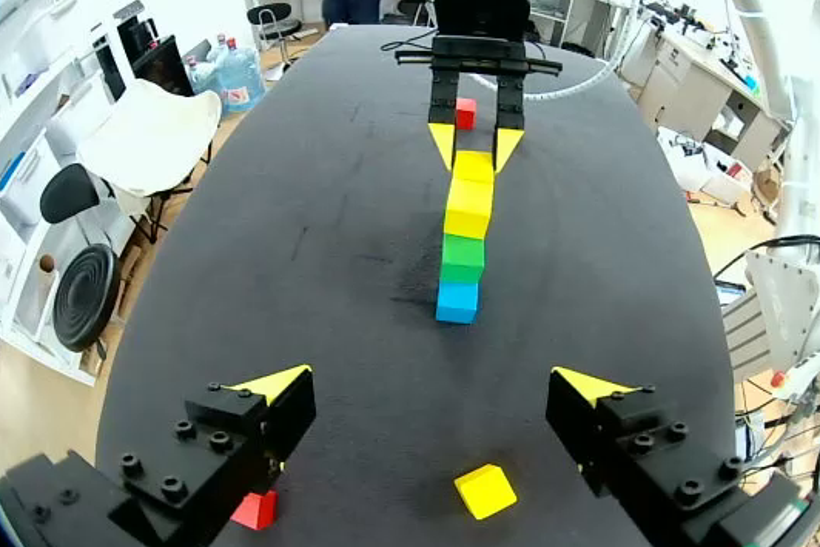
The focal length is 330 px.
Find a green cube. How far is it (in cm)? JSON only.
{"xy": [464, 261], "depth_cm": 23.2}
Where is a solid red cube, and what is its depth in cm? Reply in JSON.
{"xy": [255, 507], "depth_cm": 14.9}
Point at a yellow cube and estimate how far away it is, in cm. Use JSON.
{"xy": [484, 489], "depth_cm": 17.3}
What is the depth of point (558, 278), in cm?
29.6
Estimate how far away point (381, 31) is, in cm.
61.1
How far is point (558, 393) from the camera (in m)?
0.092
